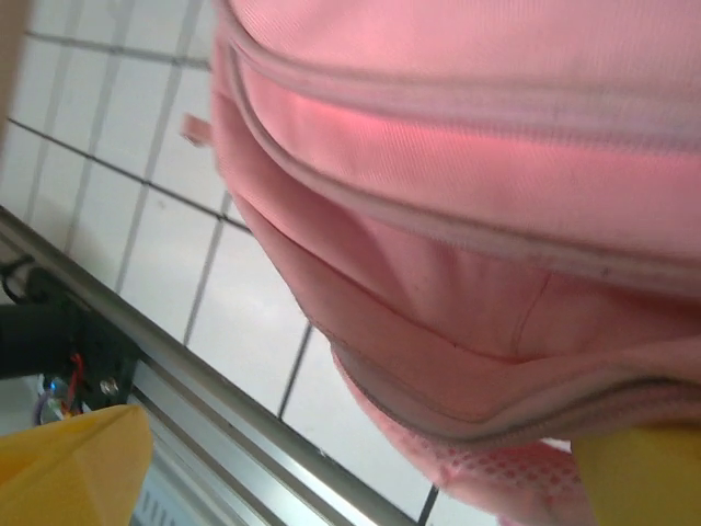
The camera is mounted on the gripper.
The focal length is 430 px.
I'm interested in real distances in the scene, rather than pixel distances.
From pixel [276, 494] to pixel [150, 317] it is 17.0cm.
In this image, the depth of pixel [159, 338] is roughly 33.2cm.
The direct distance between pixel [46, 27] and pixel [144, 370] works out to 40.5cm.
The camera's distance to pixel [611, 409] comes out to 8.0cm.
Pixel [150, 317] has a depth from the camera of 33.8cm.
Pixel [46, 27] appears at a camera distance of 46.9cm.
